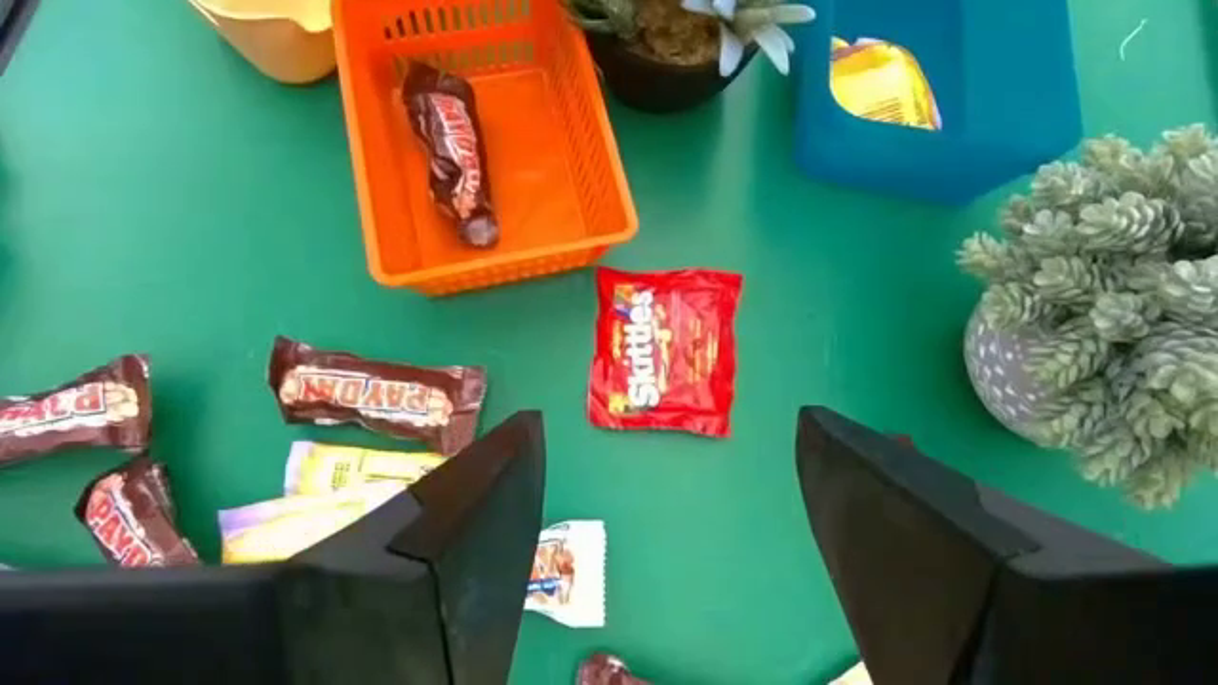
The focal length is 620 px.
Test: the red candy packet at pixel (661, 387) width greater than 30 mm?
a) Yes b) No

a) Yes

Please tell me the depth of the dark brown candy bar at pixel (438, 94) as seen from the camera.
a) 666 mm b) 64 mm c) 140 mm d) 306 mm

d) 306 mm

